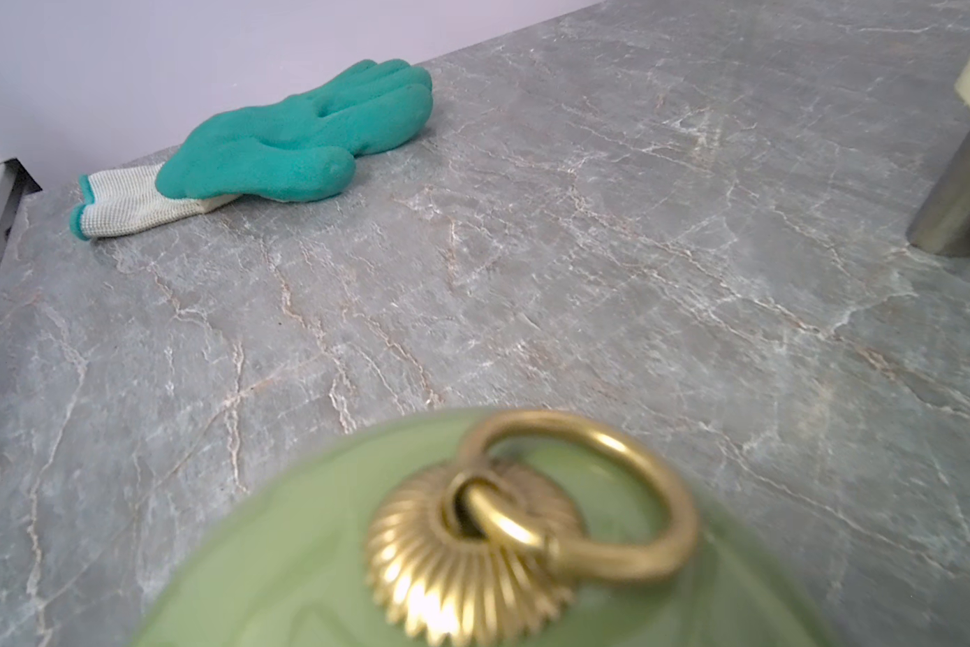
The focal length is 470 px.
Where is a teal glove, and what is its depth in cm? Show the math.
Position in the image: (284, 150)
Opposite edges: (165, 195), (431, 97)
Size in pixels = sqrt((431 - 165)^2 + (195 - 97)^2) = 283 px
Physical size: about 17.0 cm
Depth = focal length * physical size / size in pixels = 470 * 17.0 / 283 = 28.2 cm
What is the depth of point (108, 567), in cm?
15.0
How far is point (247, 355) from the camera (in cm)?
20.2
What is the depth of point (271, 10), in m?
0.359
